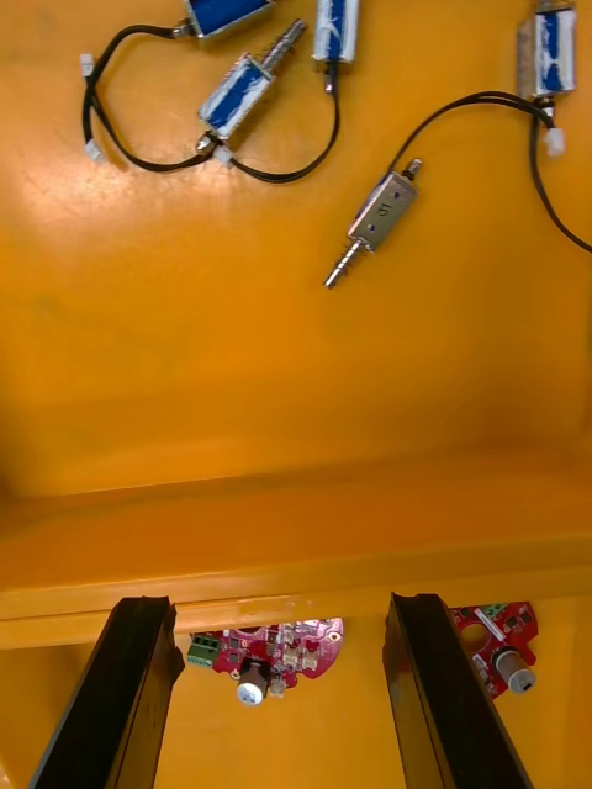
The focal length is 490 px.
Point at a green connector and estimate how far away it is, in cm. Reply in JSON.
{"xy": [202, 650], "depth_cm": 27.2}
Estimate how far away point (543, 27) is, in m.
0.174
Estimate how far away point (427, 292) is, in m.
0.218
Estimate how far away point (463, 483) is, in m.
0.222
